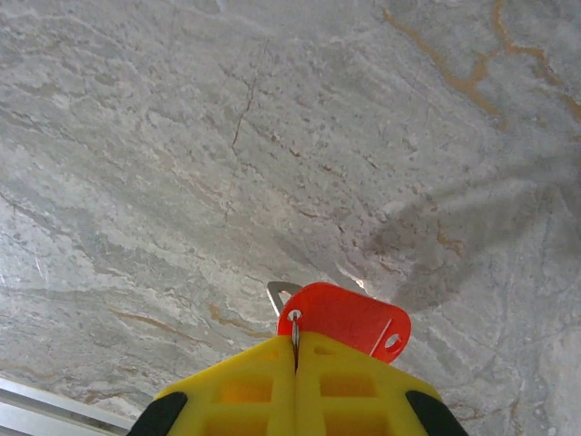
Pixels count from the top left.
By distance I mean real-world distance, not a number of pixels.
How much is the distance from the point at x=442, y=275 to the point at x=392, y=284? 1.8 centimeters
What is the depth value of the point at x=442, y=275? 12.5 centimeters
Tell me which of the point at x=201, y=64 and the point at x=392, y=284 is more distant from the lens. the point at x=392, y=284
